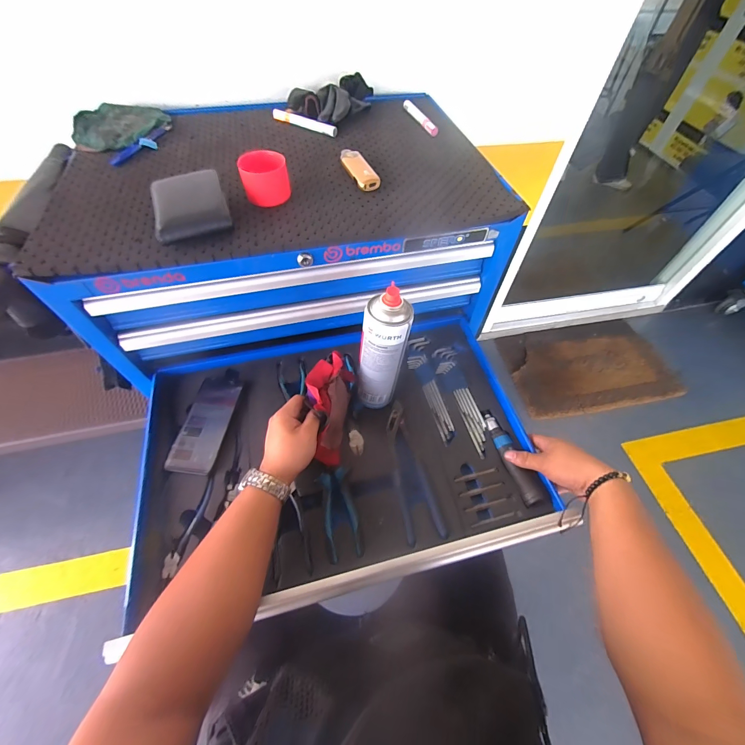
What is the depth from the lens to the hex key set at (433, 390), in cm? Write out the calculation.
Edge pixels: (414, 337), (446, 445)
Physical span parallel to the image plane ~ 20.5 cm
Span in pixels = sqrt((446 - 414)**2 + (445 - 337)**2) = 113 px
Focal length ~ 340 px
Depth = focal length * physical span / span in pixels = 340 * 20.5 / 113 = 61.7 cm
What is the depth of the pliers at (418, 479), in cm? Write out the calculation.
Edge pixels: (396, 400), (443, 539)
Physical span parallel to the image plane ~ 23.0 cm
Span in pixels = sqrt((443 - 396)**2 + (539 - 400)**2) = 147 px
Depth = focal length * physical span / span in pixels = 340 * 23.0 / 147 = 53.2 cm
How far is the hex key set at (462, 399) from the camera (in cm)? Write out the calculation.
Edge pixels: (440, 347), (484, 458)
Physical span parallel to the image plane ~ 21.4 cm
Span in pixels = sqrt((484 - 440)**2 + (458 - 347)**2) = 119 px
Depth = focal length * physical span / span in pixels = 340 * 21.4 / 119 = 61.1 cm
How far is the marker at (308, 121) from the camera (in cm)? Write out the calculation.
Edge pixels: (272, 112), (337, 132)
Physical span parallel to the image plane ~ 12.8 cm
Span in pixels = sqrt((337 - 272)**2 + (132 - 112)**2) = 68 px
Depth = focal length * physical span / span in pixels = 340 * 12.8 / 68 = 64.0 cm
